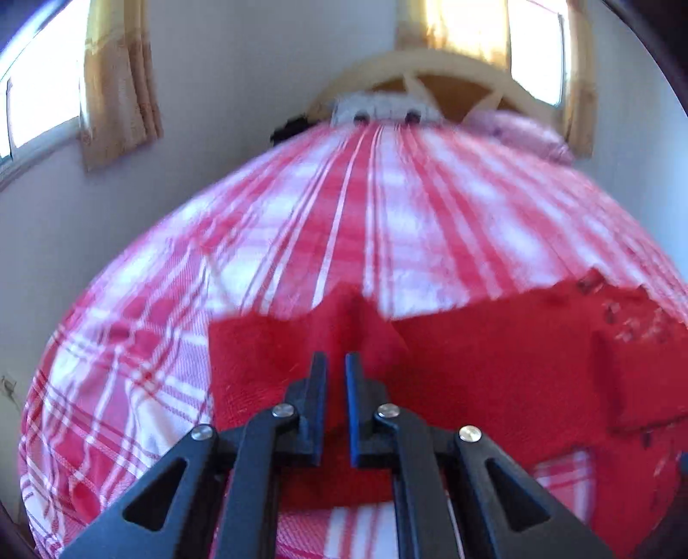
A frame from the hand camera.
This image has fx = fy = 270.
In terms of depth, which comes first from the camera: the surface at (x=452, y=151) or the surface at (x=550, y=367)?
the surface at (x=550, y=367)
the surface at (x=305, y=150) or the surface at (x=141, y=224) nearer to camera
the surface at (x=305, y=150)
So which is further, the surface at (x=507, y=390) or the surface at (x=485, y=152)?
the surface at (x=485, y=152)
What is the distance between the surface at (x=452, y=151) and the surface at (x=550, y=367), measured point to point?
approx. 75.8 cm
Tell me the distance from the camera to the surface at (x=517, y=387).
approx. 14.6 cm
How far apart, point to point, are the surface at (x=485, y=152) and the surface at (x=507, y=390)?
approx. 92.8 cm
